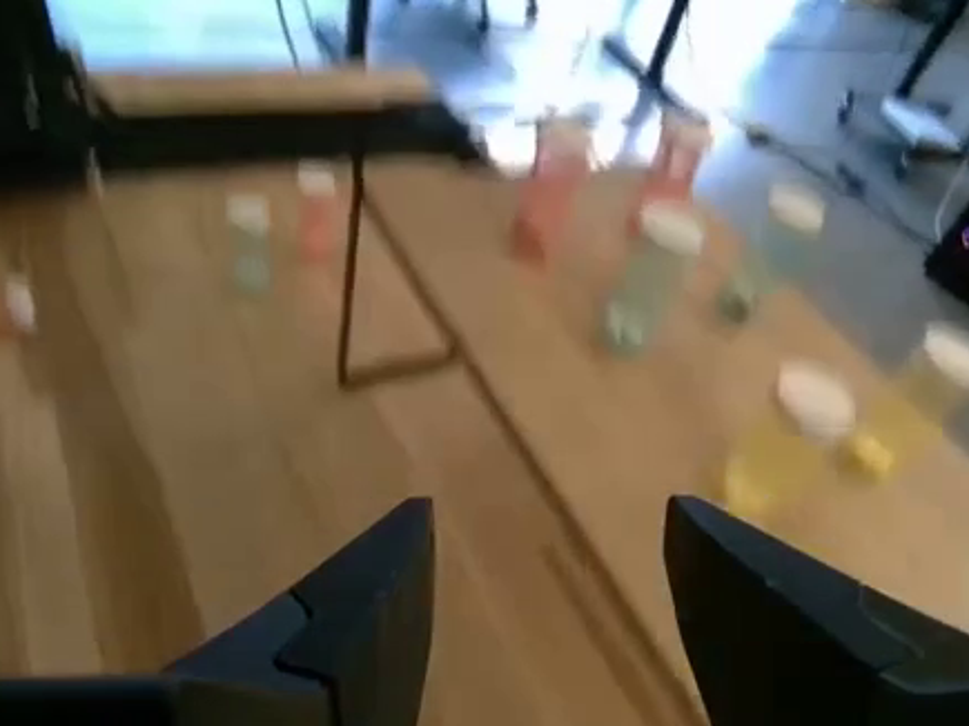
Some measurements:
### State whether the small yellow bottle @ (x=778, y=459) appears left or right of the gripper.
Right.

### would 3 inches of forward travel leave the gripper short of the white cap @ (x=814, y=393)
Yes.

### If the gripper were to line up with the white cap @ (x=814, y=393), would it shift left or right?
Right.

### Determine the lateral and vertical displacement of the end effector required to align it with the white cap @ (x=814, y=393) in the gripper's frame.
Right 3.6 inches; down 0.9 inches.

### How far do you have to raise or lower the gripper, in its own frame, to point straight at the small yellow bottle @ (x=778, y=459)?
Down 2.0 inches.

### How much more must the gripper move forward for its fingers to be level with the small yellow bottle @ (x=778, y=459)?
About 5.2 inches.

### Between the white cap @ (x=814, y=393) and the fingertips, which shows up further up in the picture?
The white cap @ (x=814, y=393).

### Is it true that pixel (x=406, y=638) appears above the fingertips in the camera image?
No.

